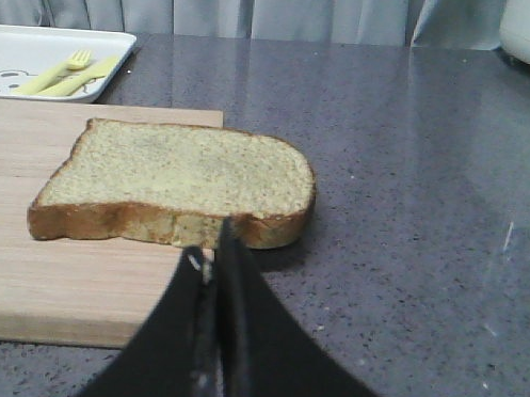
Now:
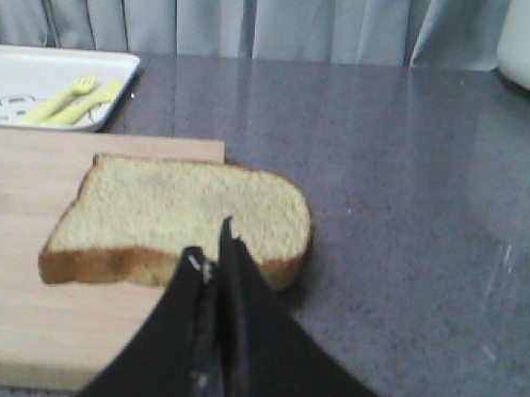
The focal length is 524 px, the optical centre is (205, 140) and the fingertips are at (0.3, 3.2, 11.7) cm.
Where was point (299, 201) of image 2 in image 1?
[300, 163]
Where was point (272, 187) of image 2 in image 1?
[272, 149]
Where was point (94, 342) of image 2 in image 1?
[86, 293]
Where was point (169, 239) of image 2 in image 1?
[165, 195]
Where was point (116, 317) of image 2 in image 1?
[110, 270]
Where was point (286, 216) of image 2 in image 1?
[288, 176]
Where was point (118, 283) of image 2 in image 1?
[112, 238]
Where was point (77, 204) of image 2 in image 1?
[69, 163]
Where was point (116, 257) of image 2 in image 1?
[110, 213]
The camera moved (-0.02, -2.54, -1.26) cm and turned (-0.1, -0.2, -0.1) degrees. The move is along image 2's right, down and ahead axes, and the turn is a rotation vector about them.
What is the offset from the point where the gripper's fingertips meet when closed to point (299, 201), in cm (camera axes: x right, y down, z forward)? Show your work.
Match in image 1: (300, 163)
Lens distortion: small
With the camera's turn undone = (300, 163) rotated by (0.1, 0.2, 0.1) degrees = (302, 162)
Disparity in y = 162 − 201 = -39 px
Pixels from centre = 162 − 140 = 22 px
Depth = (focal length × move down − pixels from centre × move ahead) ÷ disparity = (524 × (-2.54) − 22 × (-1.26)) ÷ (-39) = (-1330.96 − (-27.72)) ÷ (-39) = -1303.24 ÷ (-39) = 33.4 cm
Right of the camera = (x − centre x) × depth ÷ focal length = (299 − 205) × 33.4 ÷ 524 = 6.0 cm
Down from the camera = (y − centre y) × depth ÷ focal length = (201 − 140) × 33.4 ÷ 524 = 3.9 cm
Offset = (right, down, depth) − fingertips = (6.0, 3.9, 33.4) − (0.3, 3.2, 11.7) = (5.7, 0.7, 21.7) cm
Between the fingers? no
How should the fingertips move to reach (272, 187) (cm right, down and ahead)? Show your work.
Match in image 1: (272, 149)
Lens distortion: small
With the camera's turn undone = (272, 149) rotated by (0.1, 0.2, 0.1) degrees = (274, 148)
Disparity in y = 148 − 187 = -39 px
Pixels from centre = 148 − 140 = 8 px
Depth = (focal length × move down − pixels from centre × move ahead) ÷ disparity = (524 × (-2.54) − 8 × (-1.26)) ÷ (-39) = (-1330.96 − (-10.08)) ÷ (-39) = -1320.88 ÷ (-39) = 33.9 cm
Right of the camera = (x − centre x) × depth ÷ focal length = (272 − 205) × 33.9 ÷ 524 = 4.3 cm
Down from the camera = (y − centre y) × depth ÷ focal length = (187 − 140) × 33.9 ÷ 524 = 3.0 cm
Offset = (right, down, depth) − fingertips = (4.3, 3.0, 33.9) − (0.3, 3.2, 11.7) = (4.0, -0.2, 22.2) cm
Between the fingers? no
